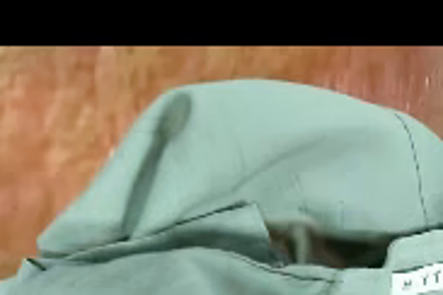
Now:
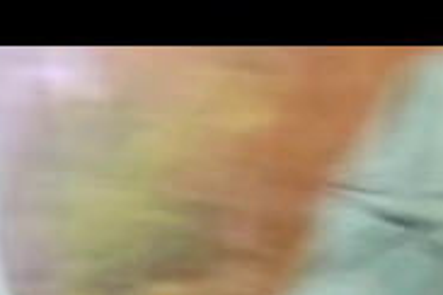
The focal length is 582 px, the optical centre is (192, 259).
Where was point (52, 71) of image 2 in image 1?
out of view
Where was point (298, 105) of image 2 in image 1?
out of view
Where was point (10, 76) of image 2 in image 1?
out of view
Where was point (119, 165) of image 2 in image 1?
out of view
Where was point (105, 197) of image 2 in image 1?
out of view
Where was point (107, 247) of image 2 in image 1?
out of view
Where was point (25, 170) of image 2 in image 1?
out of view
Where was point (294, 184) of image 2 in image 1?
out of view
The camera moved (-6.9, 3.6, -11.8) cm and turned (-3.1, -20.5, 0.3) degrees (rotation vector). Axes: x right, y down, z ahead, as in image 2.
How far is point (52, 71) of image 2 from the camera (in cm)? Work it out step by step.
Same point in image 1: out of view, so can't triangulate
Depth ≈ 37.3 cm
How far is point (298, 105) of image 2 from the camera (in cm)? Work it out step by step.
Same point in image 1: out of view, so can't triangulate
Depth ≈ 39.0 cm
